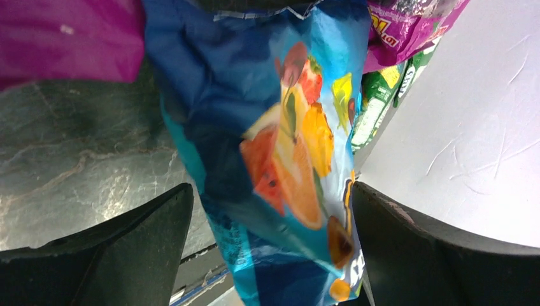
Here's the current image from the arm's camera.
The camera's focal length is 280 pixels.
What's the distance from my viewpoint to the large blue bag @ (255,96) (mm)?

Approximately 104 mm

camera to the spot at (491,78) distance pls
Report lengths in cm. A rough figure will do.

Approximately 59 cm

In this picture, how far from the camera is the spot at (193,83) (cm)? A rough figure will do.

Approximately 10 cm

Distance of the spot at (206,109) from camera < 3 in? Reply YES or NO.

NO

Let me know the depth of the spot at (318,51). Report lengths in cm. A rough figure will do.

Approximately 15 cm

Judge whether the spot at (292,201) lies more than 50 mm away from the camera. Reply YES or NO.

YES

